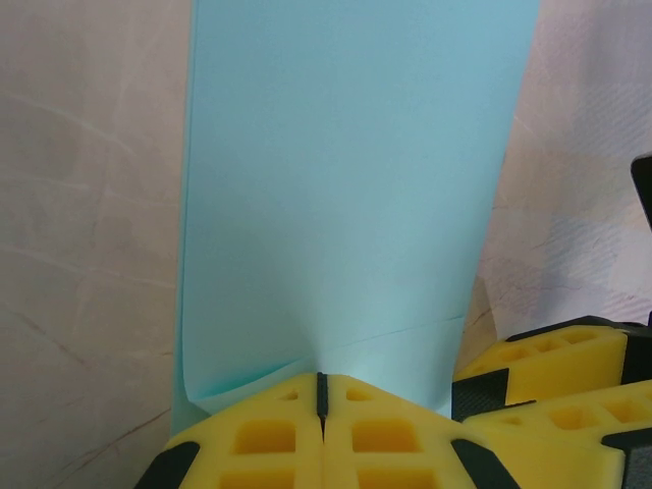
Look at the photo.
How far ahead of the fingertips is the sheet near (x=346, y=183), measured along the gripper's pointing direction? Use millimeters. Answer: 15 millimeters
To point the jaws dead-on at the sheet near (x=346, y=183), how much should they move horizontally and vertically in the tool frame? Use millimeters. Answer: right by 5 millimeters, up by 47 millimeters
